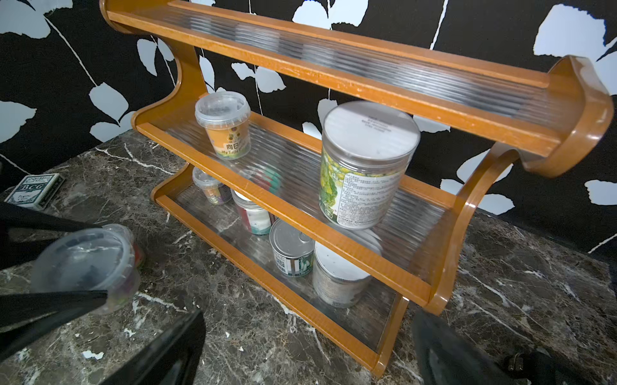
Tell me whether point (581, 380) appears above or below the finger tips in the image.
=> below
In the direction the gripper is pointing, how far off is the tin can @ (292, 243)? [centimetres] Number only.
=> 19.6
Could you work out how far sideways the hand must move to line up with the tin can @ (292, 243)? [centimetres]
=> 2.1 to the left
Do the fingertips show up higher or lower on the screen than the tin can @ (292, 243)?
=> lower
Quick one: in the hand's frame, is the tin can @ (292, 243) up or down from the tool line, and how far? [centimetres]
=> 11.2 down
